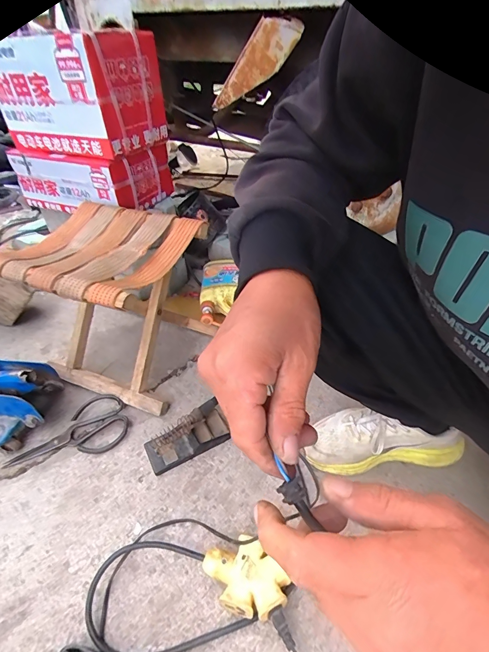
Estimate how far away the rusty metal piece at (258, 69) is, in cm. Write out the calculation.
Edge pixels: (278, 16), (221, 109)
True size ≈ 24.0 cm
Size in the image = √((278 - 221)² + (109 - 16)²) = 109 px
Focal length ≈ 350 px
Depth = focal length · true size / size in the image = 350 · 24.0 / 109 = 77.1 cm
